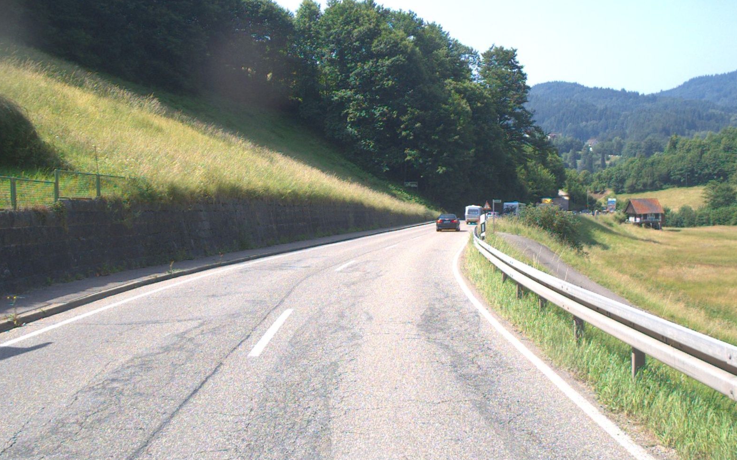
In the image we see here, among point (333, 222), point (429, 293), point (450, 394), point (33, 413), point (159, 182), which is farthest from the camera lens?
point (333, 222)

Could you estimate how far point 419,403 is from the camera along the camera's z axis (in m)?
6.22

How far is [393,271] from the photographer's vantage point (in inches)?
761

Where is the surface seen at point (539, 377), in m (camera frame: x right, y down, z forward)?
(1.62, 1.34, 7.25)

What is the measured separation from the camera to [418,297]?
13673 mm

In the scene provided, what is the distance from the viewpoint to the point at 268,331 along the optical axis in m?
10.0

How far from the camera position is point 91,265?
17.6 metres

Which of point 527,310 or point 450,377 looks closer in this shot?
point 450,377

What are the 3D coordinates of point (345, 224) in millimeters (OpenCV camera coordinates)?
(-1563, -359, 51216)

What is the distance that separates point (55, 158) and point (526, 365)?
17.0 meters

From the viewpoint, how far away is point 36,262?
14919 millimetres

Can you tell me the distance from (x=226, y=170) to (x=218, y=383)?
23.3 m

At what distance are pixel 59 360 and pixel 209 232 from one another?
60.6ft

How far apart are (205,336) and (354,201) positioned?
46559mm

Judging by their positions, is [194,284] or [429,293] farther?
[194,284]

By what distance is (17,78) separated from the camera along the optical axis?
31.0 metres

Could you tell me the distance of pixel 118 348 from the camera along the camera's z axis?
8830 mm

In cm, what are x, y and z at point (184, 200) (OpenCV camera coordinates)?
(-593, -92, 2459)

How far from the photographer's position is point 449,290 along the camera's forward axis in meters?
15.0

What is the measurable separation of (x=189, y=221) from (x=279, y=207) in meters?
11.5

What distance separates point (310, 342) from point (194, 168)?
19433 millimetres

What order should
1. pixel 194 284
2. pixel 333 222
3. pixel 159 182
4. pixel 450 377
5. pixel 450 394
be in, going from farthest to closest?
pixel 333 222
pixel 159 182
pixel 194 284
pixel 450 377
pixel 450 394

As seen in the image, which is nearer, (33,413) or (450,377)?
(33,413)
